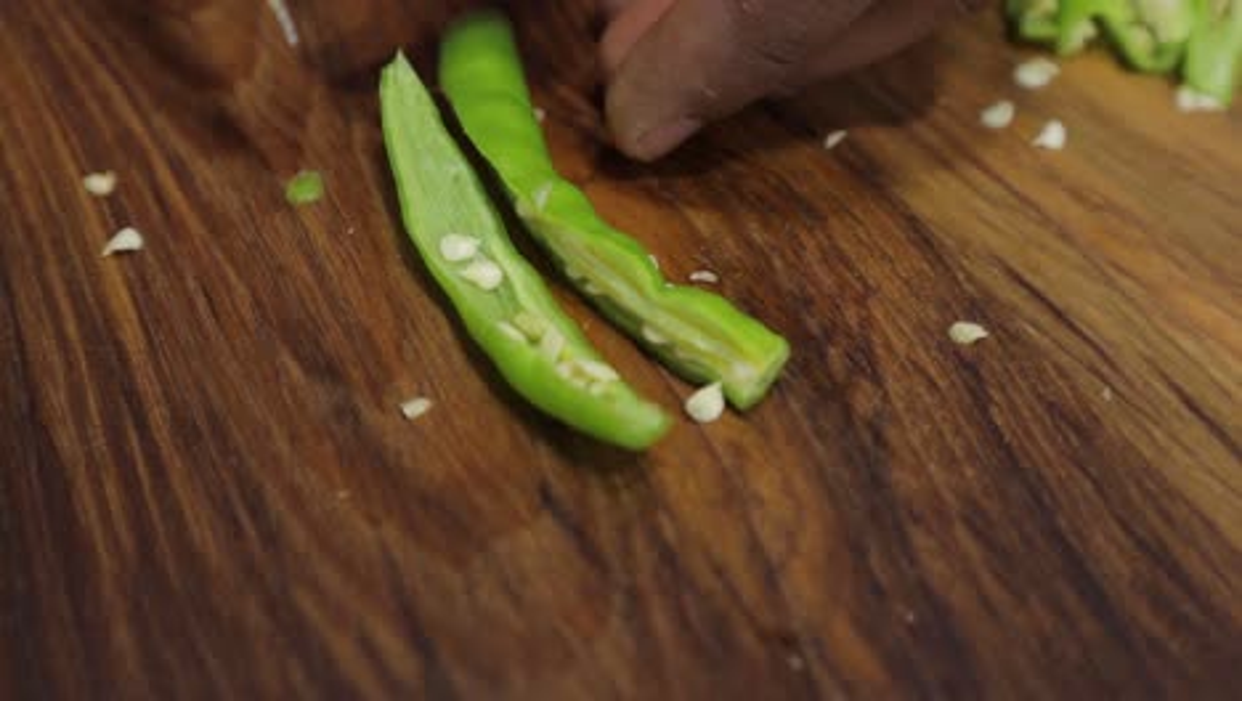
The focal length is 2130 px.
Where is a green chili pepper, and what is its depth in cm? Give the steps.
Location: (585, 234)
Edges: (441, 49), (749, 404)
Size in pixels = √((749 - 441)² + (404 - 49)²) = 470 px
Physical size ≈ 7.0 cm
Distance = focal length · physical size / size in pixels = 2130 · 7.0 / 470 = 31.7 cm
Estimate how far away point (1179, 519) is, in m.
0.295
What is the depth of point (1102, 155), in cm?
34.8
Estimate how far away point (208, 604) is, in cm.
28.4
